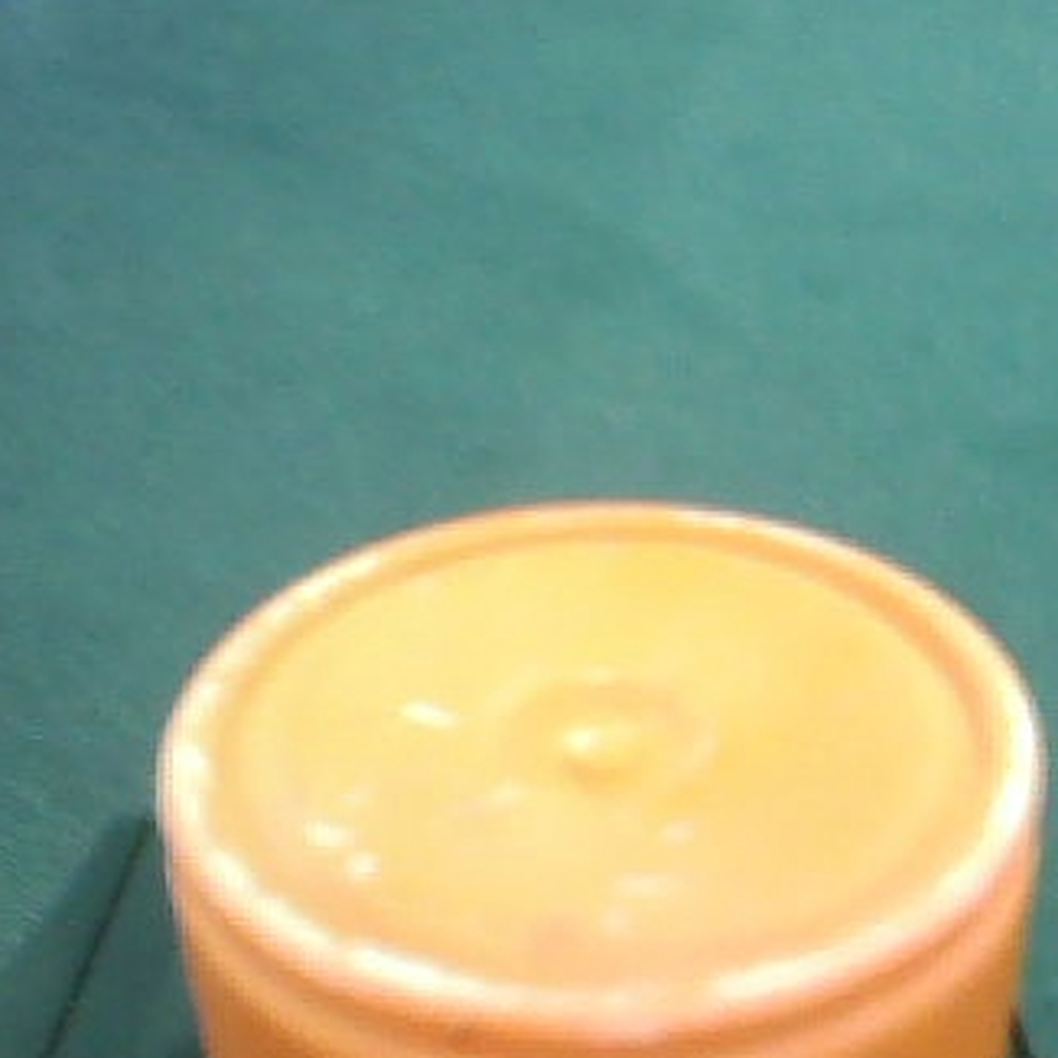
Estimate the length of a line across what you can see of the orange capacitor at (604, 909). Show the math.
True span ≈ 3.9 cm
Opposite edges: (177, 909), (1030, 909)
Apparent span = 1030 - 177 = 853 px
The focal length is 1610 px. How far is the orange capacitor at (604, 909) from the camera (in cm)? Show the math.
Depth = focal length * true span / apparent span = 1610 * 3.9 / 853 = 7.4 cm
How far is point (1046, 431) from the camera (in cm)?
42.3
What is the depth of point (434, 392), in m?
0.41
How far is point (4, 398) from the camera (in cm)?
39.6
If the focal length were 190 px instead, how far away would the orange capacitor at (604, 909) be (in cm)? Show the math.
Depth = focal length * true span / apparent span = 190 * 3.9 / 853 = 0.9 cm
